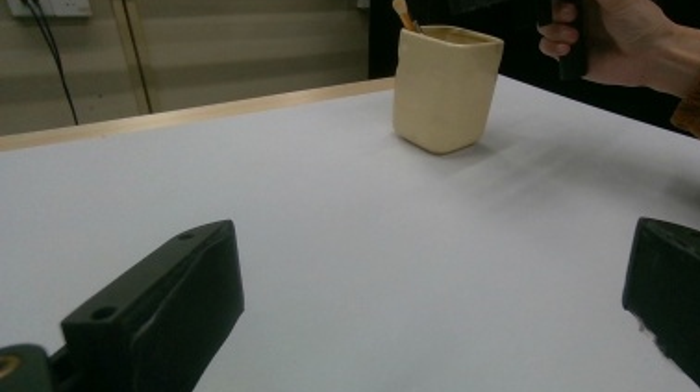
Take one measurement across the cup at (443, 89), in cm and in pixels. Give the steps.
Physical span ≈ 10.2 cm
Opposite edges: (394, 79), (492, 100)
Apparent span = √((492 - 394)² + (100 - 79)²) = 100 px
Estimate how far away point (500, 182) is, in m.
0.381
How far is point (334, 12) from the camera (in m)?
1.716
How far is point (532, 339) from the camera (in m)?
0.226
